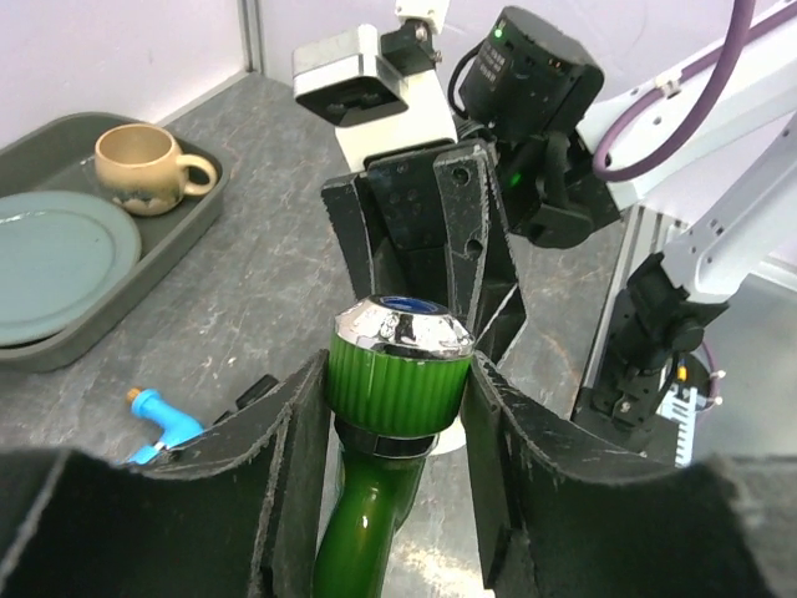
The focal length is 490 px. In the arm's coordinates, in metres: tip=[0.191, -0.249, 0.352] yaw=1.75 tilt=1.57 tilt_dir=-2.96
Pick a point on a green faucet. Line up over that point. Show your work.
Green faucet: pixel (400, 351)
Spot straight below the gripper: (400, 361)
Error right in the image ≈ -0.003 m
Error up in the image ≈ -0.015 m (as if seen from straight overhead; perspective puts the point's pixel above the landing spot)
Image right, in the arm's axes = (cos(yaw), sin(yaw)) = (cos(1.75), sin(1.75)) = (-0.178, 0.984)
Image up, in the arm's axes = (-sin(yaw), cos(yaw)) = (-0.984, -0.178)
Move = error right × image right + error up × image up = -0.003 × (-0.178, 0.984) + (-0.015) × (-0.984, -0.178) = (0.015, 0.000) m
Target = tip + move = (0.191, -0.249) + (0.015, 0.000) = (0.206, -0.249) m
Length of the move = √(0.015² + 0.000²) = 0.015 m
Lined up already (within 0.02 m)? 0.015 < 0.02, so yes
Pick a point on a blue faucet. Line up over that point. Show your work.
Blue faucet: pixel (178, 424)
Spot straight below the gripper: (400, 361)
Error right in the image ≈ -0.173 m
Error up in the image ≈ 0.114 m (as if seen from straight overhead; perspective puts the point's pixel below the landing spot)
Image right, in the arm's axes = (cos(yaw), sin(yaw)) = (cos(1.75), sin(1.75)) = (-0.178, 0.984)
Image up, in the arm's axes = (-sin(yaw), cos(yaw)) = (-0.984, -0.178)
Move = error right × image right + error up × image up = -0.173 × (-0.178, 0.984) + 0.114 × (-0.984, -0.178) = (-0.081, -0.191) m
Target = tip + move = (0.191, -0.249) + (-0.081, -0.191) = (0.110, -0.440) m
Length of the move = √((-0.081)² + (-0.191)²) = 0.207 m
Lined up already (within 0.02 m)? 0.207 ≥ 0.02, so no
